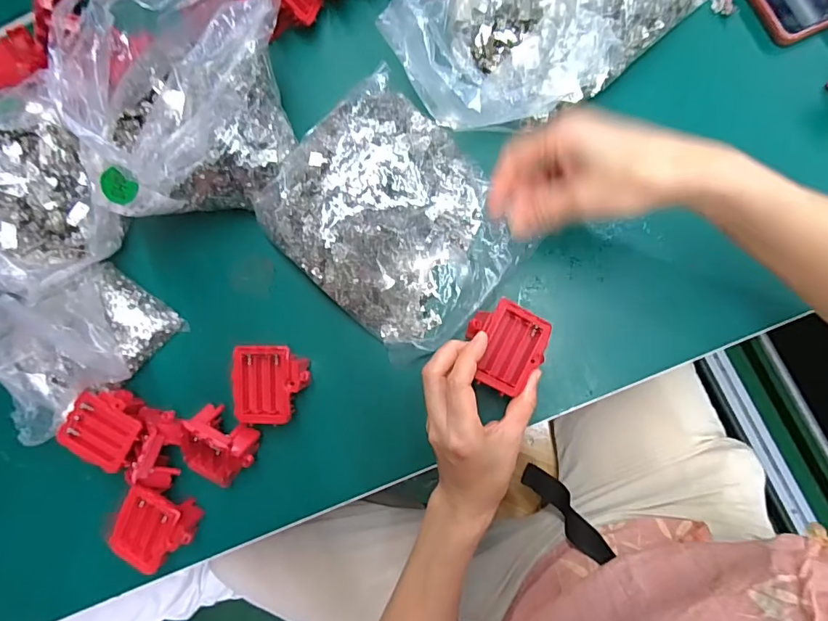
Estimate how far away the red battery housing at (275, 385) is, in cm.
41.3
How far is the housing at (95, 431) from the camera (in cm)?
42.7
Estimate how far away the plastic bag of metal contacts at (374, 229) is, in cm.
40.7
